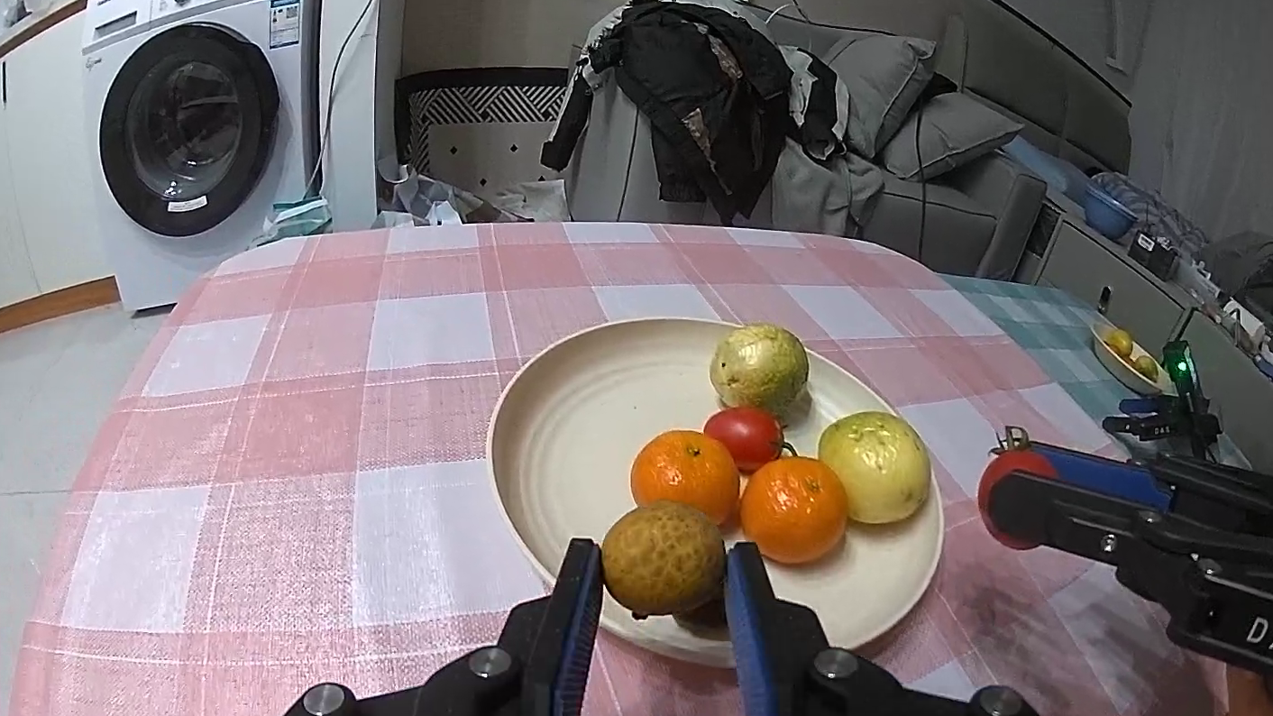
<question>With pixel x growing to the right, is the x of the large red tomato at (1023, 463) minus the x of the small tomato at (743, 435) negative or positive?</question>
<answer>positive</answer>
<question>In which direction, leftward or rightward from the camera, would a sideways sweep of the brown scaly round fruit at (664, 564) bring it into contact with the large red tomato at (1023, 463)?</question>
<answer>rightward</answer>
